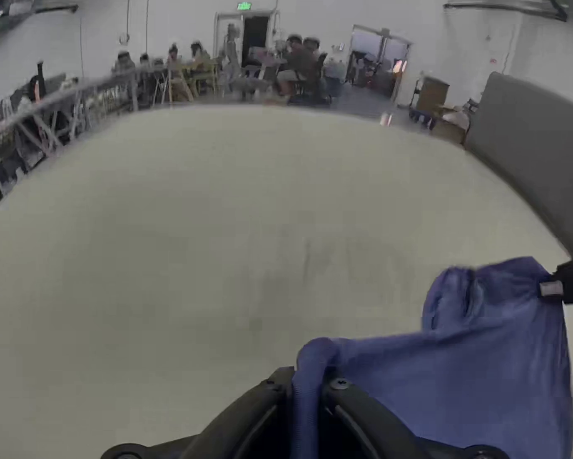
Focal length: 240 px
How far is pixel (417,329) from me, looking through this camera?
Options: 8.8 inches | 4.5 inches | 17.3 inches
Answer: 8.8 inches
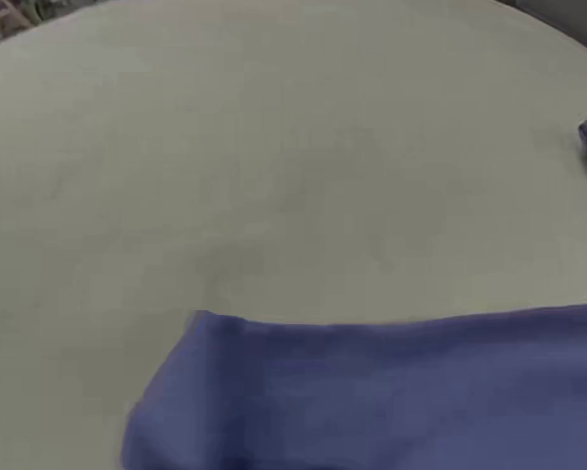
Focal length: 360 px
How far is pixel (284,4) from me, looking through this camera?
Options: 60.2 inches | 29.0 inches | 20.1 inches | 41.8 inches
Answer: 20.1 inches
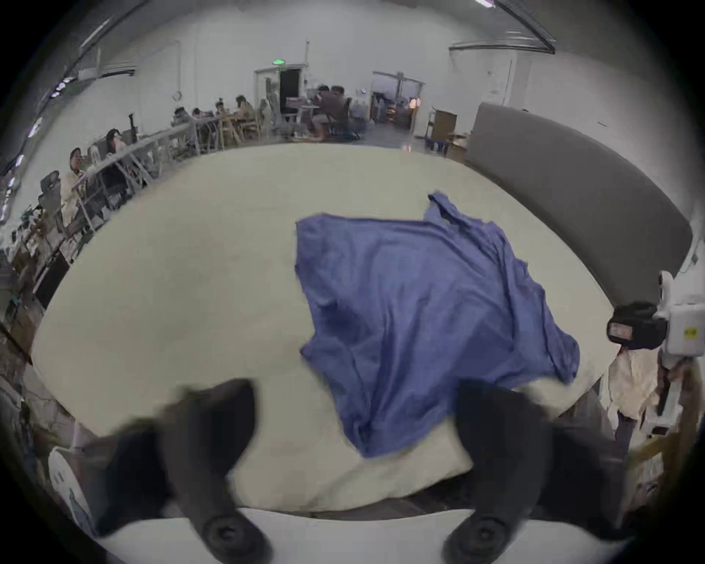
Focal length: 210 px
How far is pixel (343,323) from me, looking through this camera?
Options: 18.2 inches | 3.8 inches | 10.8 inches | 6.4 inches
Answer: 10.8 inches
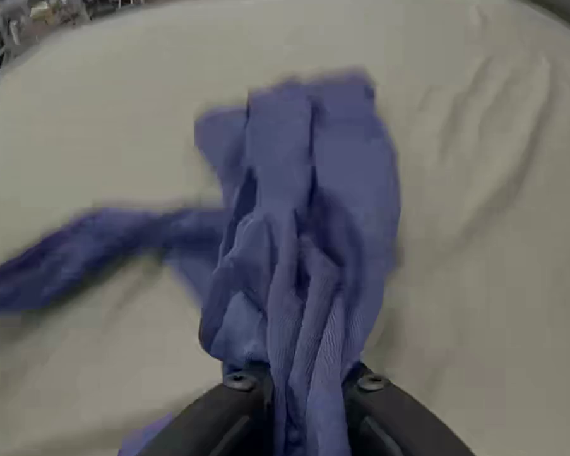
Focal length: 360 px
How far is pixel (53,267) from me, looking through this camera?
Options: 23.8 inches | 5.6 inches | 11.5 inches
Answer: 11.5 inches
